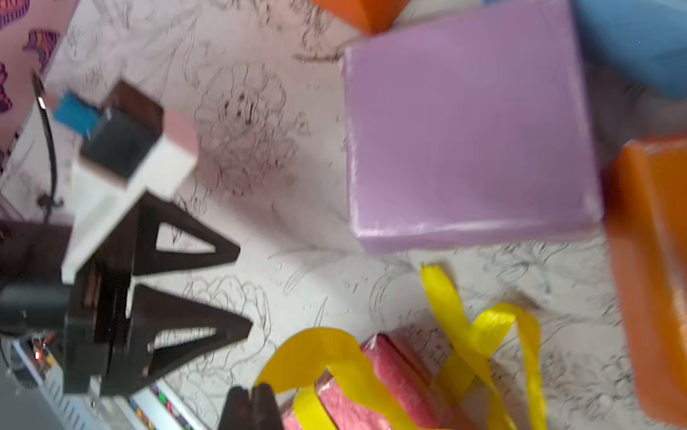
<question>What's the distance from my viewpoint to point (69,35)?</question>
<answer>0.500 m</answer>
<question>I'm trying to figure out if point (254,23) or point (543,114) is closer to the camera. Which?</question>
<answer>point (543,114)</answer>
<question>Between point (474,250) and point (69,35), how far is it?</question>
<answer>0.598 m</answer>
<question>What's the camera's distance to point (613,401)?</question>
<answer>0.294 m</answer>
